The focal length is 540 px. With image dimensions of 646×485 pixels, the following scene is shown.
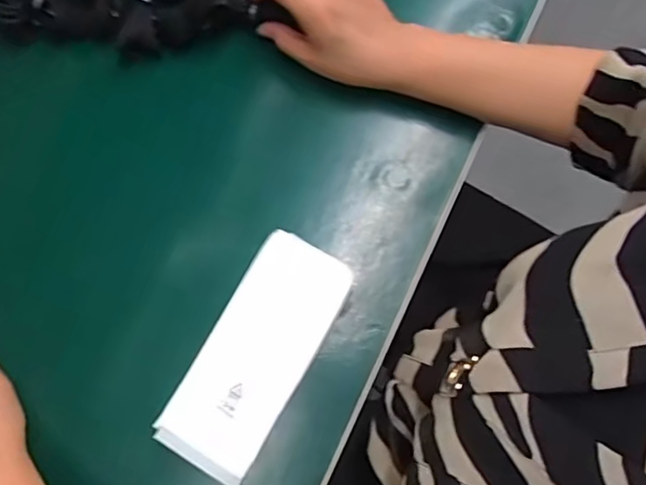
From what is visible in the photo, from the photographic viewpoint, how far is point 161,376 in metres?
0.435

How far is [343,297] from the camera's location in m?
0.432

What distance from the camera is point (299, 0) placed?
424mm

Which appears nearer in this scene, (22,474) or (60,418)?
(22,474)

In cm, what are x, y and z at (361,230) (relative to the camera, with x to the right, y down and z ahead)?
(2.9, -0.9, 45.0)

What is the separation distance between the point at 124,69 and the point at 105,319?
0.736ft

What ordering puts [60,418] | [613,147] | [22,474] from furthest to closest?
[613,147] → [60,418] → [22,474]

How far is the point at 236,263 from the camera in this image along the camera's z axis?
18.07 inches

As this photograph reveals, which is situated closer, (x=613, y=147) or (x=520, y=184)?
(x=613, y=147)

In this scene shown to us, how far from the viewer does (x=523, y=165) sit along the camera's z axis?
0.693 meters

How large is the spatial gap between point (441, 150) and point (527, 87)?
7.7 cm

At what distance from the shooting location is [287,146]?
0.454 m

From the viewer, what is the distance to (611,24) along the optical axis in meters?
1.798

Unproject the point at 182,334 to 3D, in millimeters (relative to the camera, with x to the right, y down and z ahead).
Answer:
(-120, 78, 448)

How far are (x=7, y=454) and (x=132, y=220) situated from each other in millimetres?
198

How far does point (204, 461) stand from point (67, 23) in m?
0.386

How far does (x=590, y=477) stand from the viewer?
0.726 feet

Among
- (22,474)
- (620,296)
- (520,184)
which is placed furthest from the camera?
(520,184)

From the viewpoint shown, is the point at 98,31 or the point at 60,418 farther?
the point at 98,31

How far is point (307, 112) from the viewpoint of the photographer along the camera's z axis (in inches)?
18.34

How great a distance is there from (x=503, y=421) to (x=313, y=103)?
30.2 cm

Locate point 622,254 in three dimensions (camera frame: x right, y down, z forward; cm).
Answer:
(14.8, 0.6, 29.4)

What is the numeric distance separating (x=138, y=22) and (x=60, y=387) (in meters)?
0.318
